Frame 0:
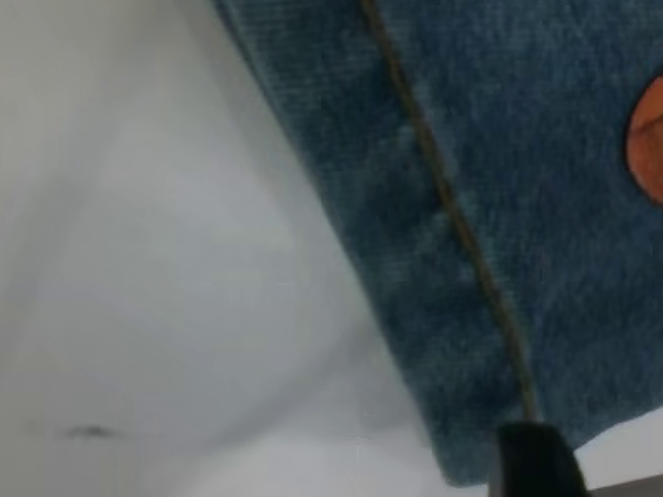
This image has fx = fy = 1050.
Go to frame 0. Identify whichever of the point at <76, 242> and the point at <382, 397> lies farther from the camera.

The point at <382, 397>.

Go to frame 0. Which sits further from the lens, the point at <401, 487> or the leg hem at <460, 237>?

The point at <401, 487>.

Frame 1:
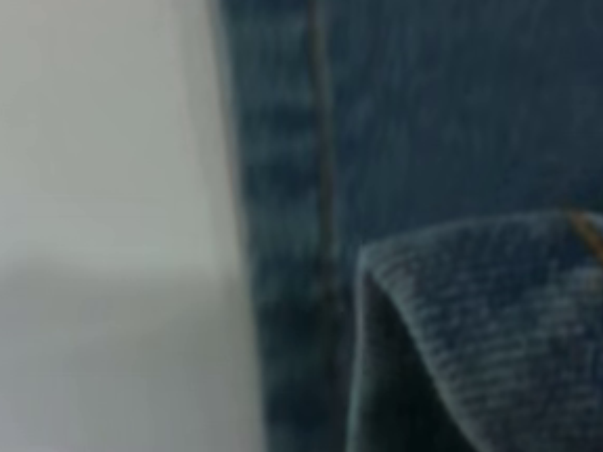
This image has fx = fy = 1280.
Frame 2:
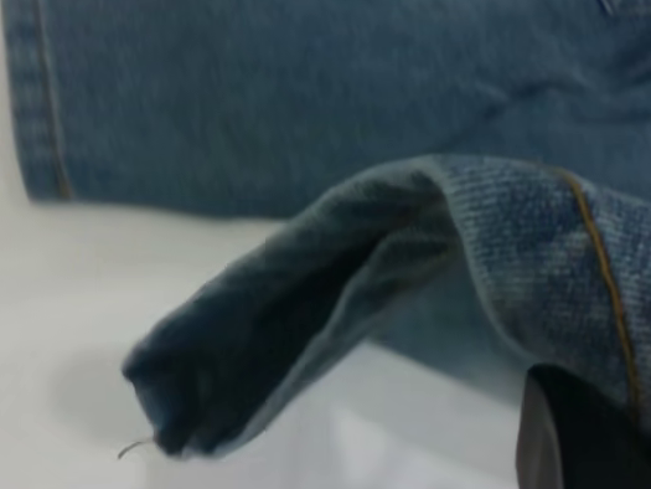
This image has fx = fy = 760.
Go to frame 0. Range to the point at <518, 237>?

163 mm.

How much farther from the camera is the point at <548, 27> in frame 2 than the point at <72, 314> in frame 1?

131 mm.

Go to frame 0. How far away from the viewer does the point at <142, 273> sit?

155 mm.

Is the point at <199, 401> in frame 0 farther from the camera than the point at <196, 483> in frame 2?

No.

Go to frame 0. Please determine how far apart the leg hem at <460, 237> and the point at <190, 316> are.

43 mm.

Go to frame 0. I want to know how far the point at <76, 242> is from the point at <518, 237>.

66 mm.

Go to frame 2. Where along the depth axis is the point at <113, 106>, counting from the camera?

310 mm.

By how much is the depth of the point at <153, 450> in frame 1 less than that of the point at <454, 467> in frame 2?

89 mm.

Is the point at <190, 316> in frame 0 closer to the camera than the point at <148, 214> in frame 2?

Yes.

